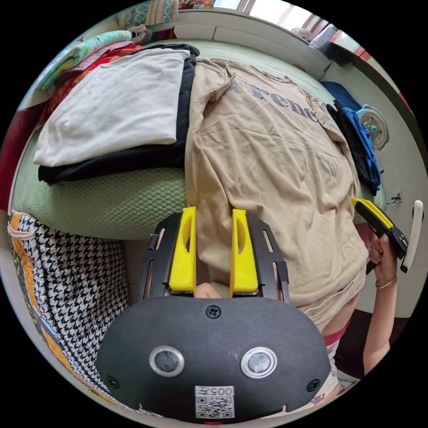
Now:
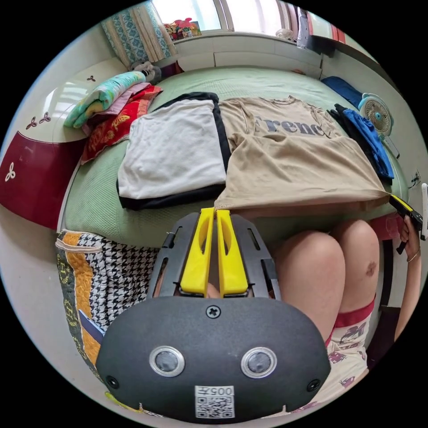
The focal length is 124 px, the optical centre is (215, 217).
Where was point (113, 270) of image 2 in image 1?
[48, 261]
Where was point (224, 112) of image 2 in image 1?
[202, 67]
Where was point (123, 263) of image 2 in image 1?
[58, 252]
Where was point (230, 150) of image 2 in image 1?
[190, 101]
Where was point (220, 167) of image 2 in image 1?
[169, 119]
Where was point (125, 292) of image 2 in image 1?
[65, 288]
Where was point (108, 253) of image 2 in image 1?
[41, 240]
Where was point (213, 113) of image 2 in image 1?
[185, 62]
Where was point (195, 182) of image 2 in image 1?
[123, 137]
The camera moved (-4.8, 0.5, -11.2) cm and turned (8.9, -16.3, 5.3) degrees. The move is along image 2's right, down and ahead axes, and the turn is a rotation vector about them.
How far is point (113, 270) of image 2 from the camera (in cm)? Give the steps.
Same point in image 1: (48, 261)
Lens distortion: too large to triangulate
Depth by eye ≈ 34.8 cm
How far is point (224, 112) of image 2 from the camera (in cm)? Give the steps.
Same point in image 1: (202, 67)
Lens distortion: too large to triangulate
Depth by eye ≈ 37.7 cm
